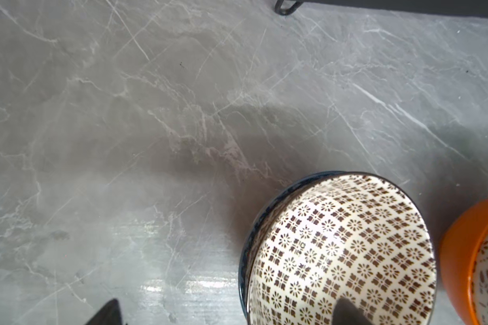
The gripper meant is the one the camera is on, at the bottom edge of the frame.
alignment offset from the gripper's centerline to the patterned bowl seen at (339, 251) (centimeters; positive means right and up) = 7.4, -4.4
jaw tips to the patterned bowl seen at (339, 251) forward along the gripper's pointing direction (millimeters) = 73
